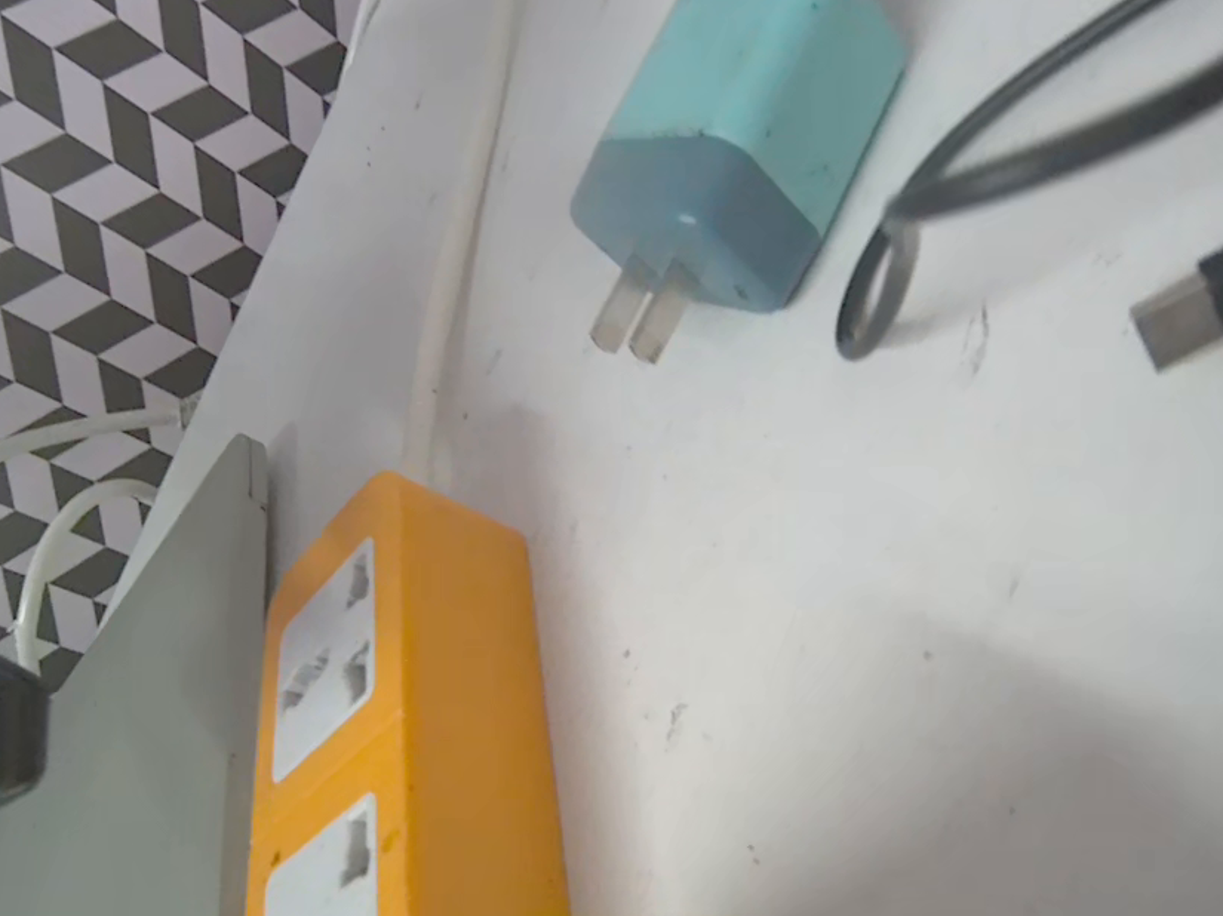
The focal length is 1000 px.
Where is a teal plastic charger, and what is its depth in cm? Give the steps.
Pixel: (734, 145)
Endpoints: (630, 87), (841, 199)
Size in pixels = sqrt((841 - 630)^2 + (199 - 87)^2) = 239 px
Physical size ≈ 3.9 cm
Depth = focal length * physical size / size in pixels = 1000 * 3.9 / 239 = 16.3 cm
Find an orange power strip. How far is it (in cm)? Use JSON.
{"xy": [408, 812], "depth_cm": 14.2}
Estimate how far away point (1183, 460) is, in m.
0.11
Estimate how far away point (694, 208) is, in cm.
15.2
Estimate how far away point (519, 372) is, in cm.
21.7
